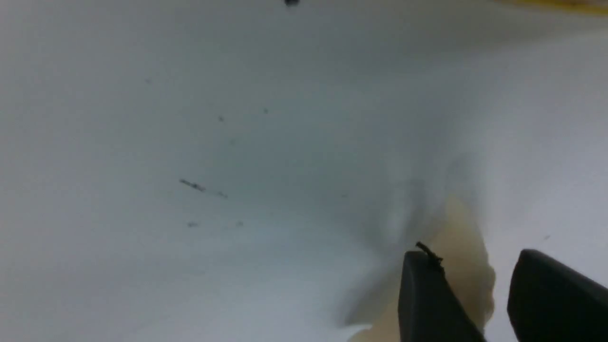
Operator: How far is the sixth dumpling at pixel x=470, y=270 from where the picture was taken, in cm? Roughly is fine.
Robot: 12 centimetres from the camera.
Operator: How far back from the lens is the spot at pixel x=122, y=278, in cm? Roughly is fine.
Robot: 14 centimetres, roughly.
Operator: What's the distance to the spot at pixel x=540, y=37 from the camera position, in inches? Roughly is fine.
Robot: 5 inches or so.
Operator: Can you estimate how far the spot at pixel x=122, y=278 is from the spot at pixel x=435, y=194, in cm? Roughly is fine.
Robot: Looks like 10 centimetres.
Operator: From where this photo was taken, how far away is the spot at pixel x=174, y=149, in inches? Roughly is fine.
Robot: 5 inches.
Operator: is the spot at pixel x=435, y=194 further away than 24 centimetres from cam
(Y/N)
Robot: N.
